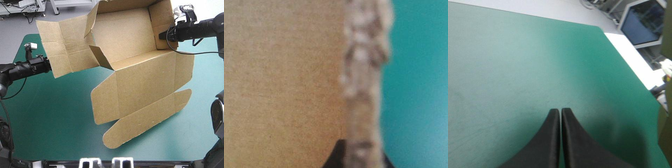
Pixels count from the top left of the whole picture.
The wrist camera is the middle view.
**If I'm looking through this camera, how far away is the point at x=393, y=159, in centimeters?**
38.4 cm

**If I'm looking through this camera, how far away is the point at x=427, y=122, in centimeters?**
39.0 cm

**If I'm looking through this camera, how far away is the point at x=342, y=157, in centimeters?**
9.9 cm

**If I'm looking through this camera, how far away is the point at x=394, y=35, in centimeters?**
48.5 cm

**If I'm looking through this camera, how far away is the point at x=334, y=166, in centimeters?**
9.3 cm

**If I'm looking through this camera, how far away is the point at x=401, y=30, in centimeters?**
48.3 cm

